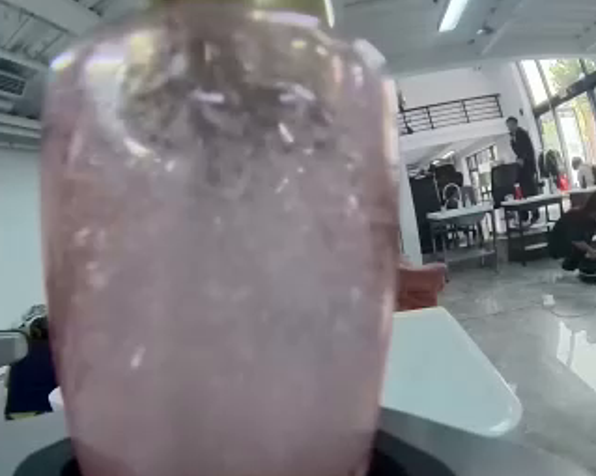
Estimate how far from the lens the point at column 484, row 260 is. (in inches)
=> It's about 145 inches away.
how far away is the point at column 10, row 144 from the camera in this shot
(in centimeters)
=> Looks like 199 centimeters.
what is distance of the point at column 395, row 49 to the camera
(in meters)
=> Approximately 3.28 meters.
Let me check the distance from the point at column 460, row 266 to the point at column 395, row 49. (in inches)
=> They're about 118 inches apart.
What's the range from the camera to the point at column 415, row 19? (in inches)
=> 105 inches from the camera.
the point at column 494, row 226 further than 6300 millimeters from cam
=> No
